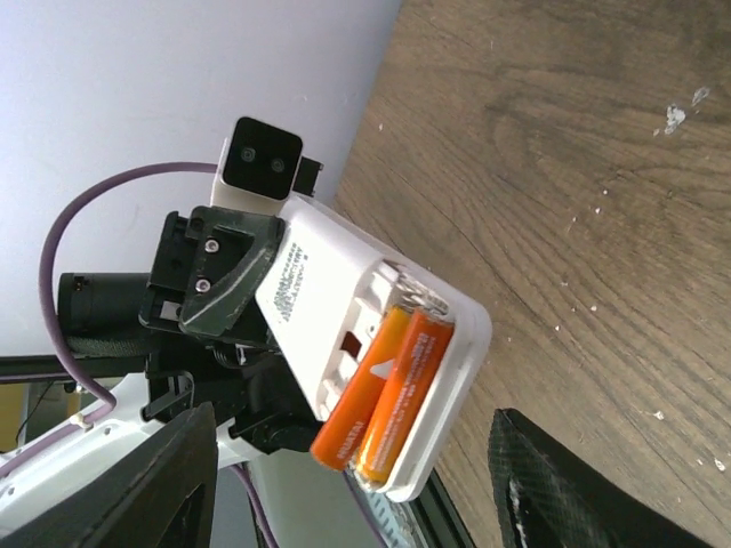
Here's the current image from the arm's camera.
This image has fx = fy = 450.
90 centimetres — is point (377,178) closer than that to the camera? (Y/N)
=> Y
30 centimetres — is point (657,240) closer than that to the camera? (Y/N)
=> Y
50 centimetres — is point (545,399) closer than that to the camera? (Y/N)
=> Y
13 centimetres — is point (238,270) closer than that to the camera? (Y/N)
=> N
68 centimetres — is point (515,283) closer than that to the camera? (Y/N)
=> Y
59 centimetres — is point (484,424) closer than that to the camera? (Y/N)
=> Y
